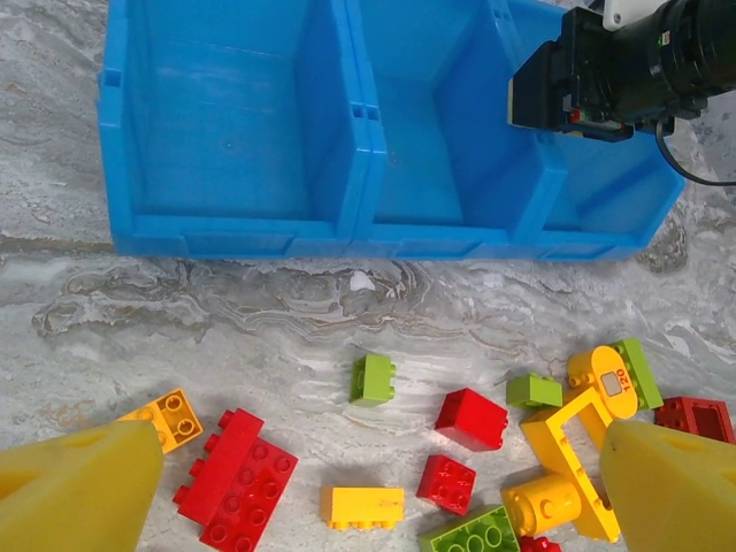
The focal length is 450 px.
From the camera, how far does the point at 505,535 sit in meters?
0.322

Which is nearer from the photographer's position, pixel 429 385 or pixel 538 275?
pixel 429 385

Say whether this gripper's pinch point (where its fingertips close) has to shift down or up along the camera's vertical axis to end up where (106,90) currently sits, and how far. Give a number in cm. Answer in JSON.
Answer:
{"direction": "up", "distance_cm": 13.4}

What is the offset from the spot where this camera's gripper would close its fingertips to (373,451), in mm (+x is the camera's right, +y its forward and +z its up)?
(-2, 232, -91)

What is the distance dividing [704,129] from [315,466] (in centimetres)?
75.7

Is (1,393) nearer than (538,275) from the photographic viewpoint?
Yes

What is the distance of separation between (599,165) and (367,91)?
0.289 m

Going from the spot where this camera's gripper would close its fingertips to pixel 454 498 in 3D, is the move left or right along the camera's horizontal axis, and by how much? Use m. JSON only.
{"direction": "right", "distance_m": 0.055}

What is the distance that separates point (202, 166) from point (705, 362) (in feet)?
1.786

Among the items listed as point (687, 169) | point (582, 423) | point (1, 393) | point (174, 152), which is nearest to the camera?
point (1, 393)

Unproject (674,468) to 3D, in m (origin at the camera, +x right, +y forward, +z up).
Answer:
(0.048, 0.071, -0.030)

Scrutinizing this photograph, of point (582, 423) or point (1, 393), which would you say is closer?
point (1, 393)

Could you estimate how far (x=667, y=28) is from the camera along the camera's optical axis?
0.242 meters

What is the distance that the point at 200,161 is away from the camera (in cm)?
35.7

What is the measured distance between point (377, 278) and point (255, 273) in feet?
0.330

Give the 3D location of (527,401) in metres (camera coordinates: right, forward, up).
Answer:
(0.126, 0.368, -0.102)

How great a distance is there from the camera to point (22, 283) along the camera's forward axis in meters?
0.287

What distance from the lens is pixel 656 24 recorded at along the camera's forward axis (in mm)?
249

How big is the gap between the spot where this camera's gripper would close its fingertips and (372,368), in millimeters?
225

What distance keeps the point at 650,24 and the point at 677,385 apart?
362 millimetres

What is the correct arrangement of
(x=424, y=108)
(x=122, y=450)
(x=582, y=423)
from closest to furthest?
(x=122, y=450) < (x=582, y=423) < (x=424, y=108)

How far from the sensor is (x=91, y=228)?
0.315 meters

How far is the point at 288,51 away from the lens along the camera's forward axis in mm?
417

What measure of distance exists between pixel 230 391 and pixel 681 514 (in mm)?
281

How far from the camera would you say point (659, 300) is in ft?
1.635

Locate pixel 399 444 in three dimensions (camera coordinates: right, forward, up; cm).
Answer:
(1.9, 33.4, -12.4)

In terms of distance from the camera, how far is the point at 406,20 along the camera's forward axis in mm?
414
